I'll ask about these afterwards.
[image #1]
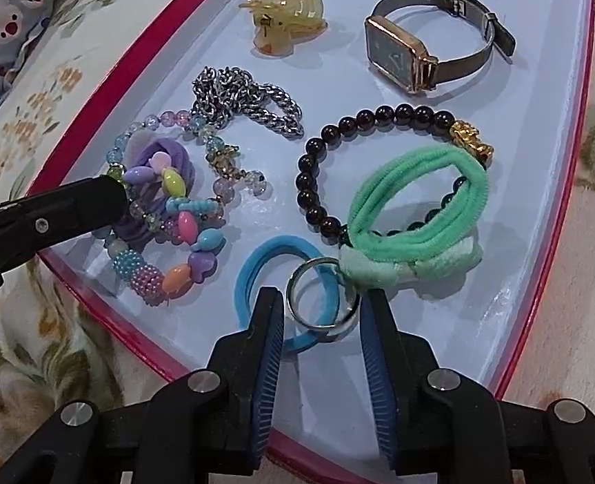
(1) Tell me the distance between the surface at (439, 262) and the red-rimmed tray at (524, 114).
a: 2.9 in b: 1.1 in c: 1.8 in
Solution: a
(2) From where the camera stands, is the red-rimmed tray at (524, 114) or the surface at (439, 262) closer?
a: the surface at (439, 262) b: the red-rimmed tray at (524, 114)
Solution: a
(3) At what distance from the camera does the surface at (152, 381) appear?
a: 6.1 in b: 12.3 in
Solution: a
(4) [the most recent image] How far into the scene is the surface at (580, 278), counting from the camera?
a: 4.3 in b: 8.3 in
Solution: a
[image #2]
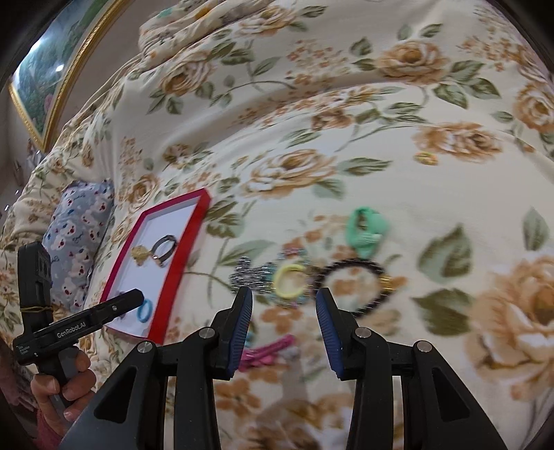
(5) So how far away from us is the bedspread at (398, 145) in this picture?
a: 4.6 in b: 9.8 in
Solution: b
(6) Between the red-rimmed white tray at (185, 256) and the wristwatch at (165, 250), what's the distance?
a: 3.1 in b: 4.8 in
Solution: a
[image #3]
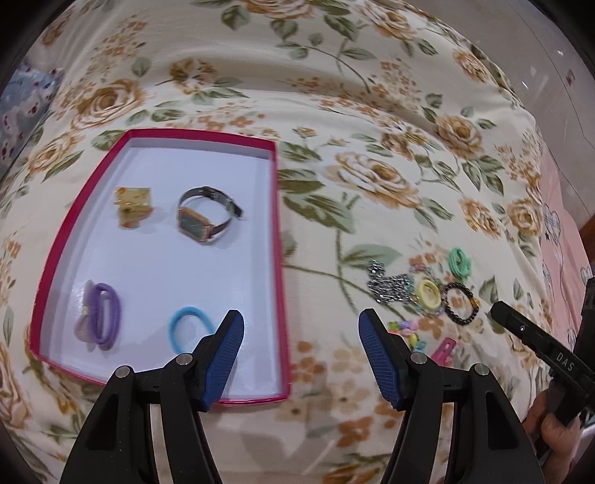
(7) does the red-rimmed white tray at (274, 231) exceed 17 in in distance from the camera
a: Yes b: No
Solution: b
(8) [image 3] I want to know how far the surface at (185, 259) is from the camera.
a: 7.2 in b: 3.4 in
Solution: a
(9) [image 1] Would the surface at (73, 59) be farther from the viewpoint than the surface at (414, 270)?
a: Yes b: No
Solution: a
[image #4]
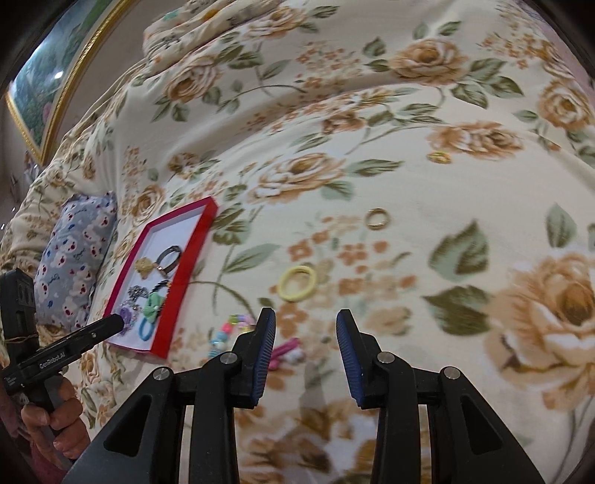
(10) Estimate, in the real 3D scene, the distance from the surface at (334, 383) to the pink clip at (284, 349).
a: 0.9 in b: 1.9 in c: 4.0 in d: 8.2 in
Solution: b
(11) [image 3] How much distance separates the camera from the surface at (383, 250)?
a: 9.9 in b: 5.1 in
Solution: a
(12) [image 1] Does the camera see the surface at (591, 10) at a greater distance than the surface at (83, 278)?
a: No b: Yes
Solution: a
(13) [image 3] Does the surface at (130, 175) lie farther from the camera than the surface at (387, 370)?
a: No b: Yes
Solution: b
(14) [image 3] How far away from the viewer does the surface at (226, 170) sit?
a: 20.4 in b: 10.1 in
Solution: b
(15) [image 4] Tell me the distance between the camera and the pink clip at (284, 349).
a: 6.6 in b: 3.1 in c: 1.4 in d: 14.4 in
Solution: a
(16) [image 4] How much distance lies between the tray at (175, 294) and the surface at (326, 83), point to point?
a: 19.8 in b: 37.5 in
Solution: a
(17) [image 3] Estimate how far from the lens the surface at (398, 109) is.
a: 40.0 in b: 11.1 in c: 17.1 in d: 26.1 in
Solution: c
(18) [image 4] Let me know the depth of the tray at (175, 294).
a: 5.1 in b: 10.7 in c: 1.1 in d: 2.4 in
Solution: b
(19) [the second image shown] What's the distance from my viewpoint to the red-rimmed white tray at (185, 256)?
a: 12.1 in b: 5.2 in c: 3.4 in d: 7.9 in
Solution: a
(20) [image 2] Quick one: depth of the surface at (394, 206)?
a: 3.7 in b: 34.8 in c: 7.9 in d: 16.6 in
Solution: c
